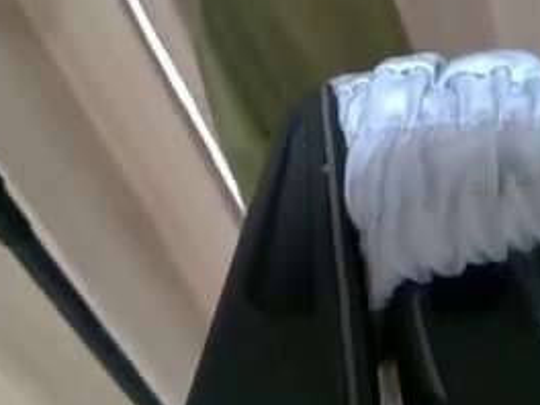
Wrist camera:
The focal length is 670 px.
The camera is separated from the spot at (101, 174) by 0.732 meters.
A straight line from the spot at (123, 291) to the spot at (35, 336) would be 0.118 meters long.
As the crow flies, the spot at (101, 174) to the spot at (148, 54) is 0.155 meters.
